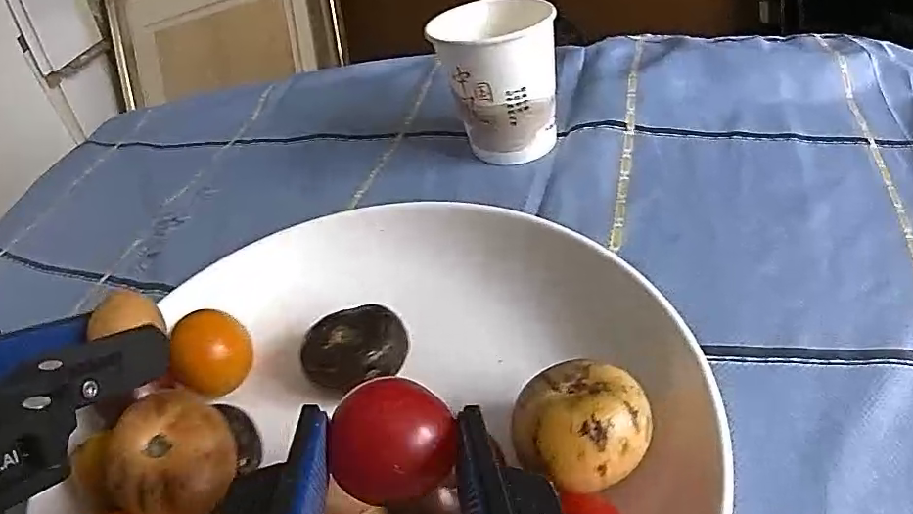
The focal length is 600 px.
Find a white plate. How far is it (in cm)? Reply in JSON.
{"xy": [486, 252], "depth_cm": 25.5}
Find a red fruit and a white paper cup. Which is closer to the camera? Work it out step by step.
Red fruit: pixel (393, 438), depth ≈ 11.5 cm
White paper cup: pixel (498, 77), depth ≈ 30.3 cm
Compare the depths: 11.5 < 30.3
Closer to the camera: red fruit
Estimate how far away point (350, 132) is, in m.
0.429
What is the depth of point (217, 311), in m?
0.249
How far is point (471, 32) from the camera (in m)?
0.337
